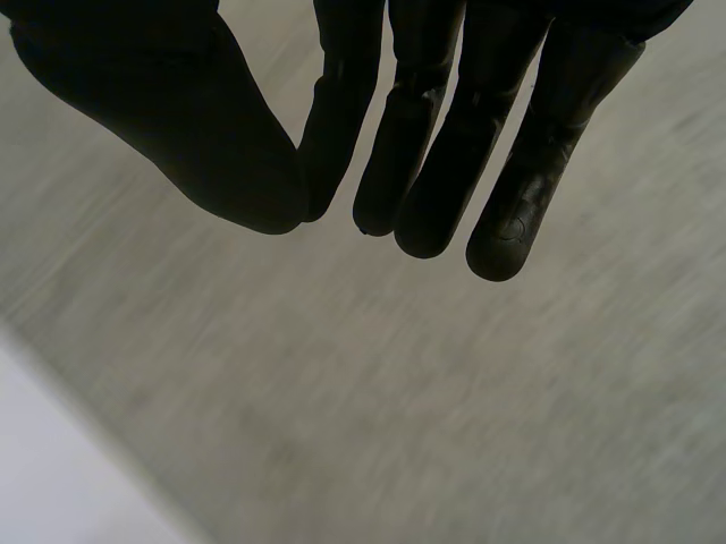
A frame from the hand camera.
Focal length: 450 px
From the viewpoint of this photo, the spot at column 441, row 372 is 550 millimetres away.
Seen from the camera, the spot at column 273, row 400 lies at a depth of 553 millimetres.
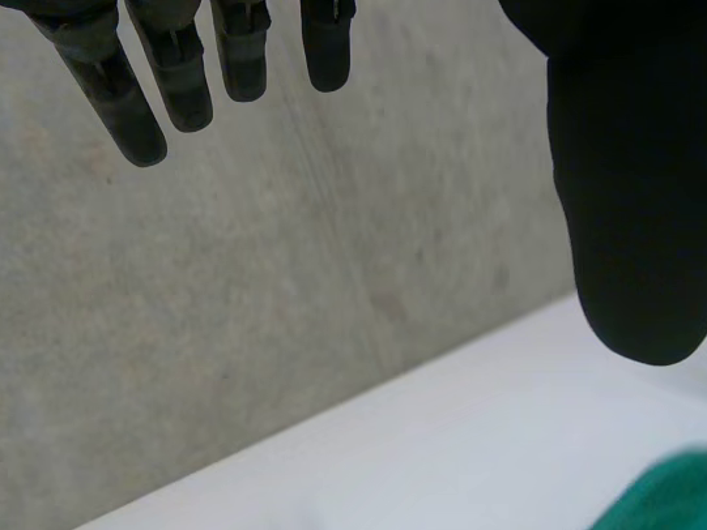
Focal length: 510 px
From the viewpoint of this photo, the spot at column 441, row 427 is 560 millimetres away.
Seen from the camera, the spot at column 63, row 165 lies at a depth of 574 millimetres.
